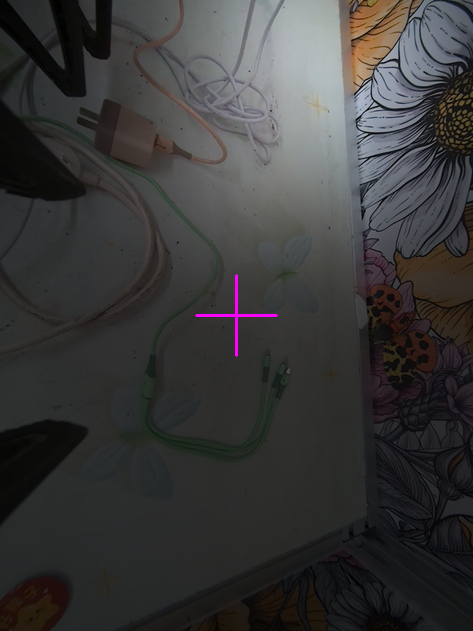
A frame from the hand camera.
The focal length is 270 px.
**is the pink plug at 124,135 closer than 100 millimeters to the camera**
No.

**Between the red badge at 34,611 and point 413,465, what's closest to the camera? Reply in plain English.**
The red badge at 34,611 sits closer.

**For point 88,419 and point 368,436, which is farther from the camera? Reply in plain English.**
Farther: point 368,436

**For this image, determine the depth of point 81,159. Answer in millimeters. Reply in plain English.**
That's 238 millimeters.

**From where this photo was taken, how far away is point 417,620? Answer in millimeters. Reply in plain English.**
331 millimeters.

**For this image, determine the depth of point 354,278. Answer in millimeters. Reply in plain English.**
It's about 412 millimeters away.

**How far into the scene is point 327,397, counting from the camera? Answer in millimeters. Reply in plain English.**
The camera is 361 millimeters from point 327,397.

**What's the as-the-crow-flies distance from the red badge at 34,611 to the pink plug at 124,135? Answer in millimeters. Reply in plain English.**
It comes to 403 millimeters.

